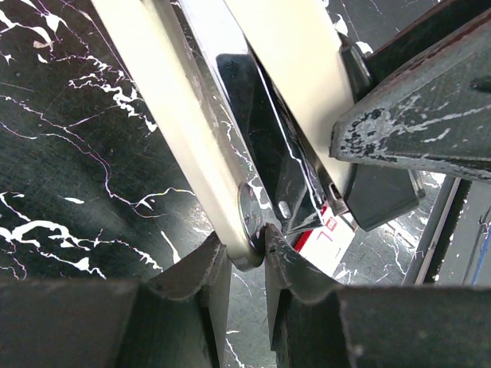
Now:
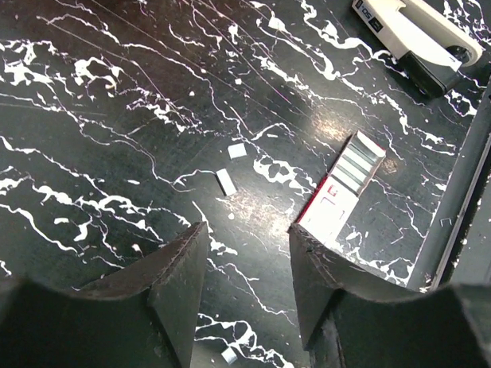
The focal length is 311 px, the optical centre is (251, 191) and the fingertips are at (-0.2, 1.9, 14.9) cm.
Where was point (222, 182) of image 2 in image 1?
[203, 206]
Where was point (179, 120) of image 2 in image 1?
[149, 114]
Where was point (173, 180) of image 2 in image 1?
[135, 200]
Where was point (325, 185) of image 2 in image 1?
[324, 217]
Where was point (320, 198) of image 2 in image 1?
[317, 233]
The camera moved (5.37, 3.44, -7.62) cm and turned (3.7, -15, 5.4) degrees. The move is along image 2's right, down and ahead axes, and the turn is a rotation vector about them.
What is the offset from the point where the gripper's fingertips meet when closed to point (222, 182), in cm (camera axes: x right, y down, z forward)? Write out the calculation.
Same point in image 1: (203, 206)
Lens distortion: small
Without the rotation = (203, 206) rotated by (-3.7, 15, -5.4) degrees = (287, 227)
Disparity in x = 287 - 222 = 65 px
Pixels from centre = 287 - 251 = 36 px
Depth = (focal length · move right - pixels from centre · move ahead) / disparity = (311 · 5.37 - 36 · (-7.62)) / 65 = (1670.07 - (-274.32)) / 65 = 1944.39 / 65 = 29.9 cm
Right of the camera = (x - centre x) · depth / focal length = (222 - 251) · 29.9 / 311 = -2.8 cm
Down from the camera = (y - centre y) · depth / focal length = (182 - 191) · 29.9 / 311 = -0.9 cm
From the fingertips = (right, down, depth) - fingertips = (-2.8, -0.9, 29.9) - (-0.2, 1.9, 14.9) = (-2.6, -2.8, 15.0) cm
Would closing now pinch that exact spot? no
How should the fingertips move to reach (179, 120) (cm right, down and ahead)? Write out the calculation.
Same point in image 1: (149, 114)
Lens distortion: small
Without the rotation = (149, 114) rotated by (-3.7, 15, -5.4) degrees = (229, 144)
Disparity in x = 229 - 179 = 50 px
Pixels from centre = 229 - 251 = -22 px
Depth = (focal length · move right - pixels from centre · move ahead) / disparity = (311 · 5.37 - (-22) · (-7.62)) / 50 = (1670.07 - 167.64) / 50 = 1502.43 / 50 = 30.0 cm
Right of the camera = (x - centre x) · depth / focal length = (179 - 251) · 30.0 / 311 = -6.9 cm
Down from the camera = (y - centre y) · depth / focal length = (120 - 191) · 30.0 / 311 = -6.8 cm
From the fingertips = (right, down, depth) - fingertips = (-6.9, -6.8, 30.0) - (-0.2, 1.9, 14.9) = (-6.7, -8.7, 15.1) cm
Would closing now pinch that exact spot? no
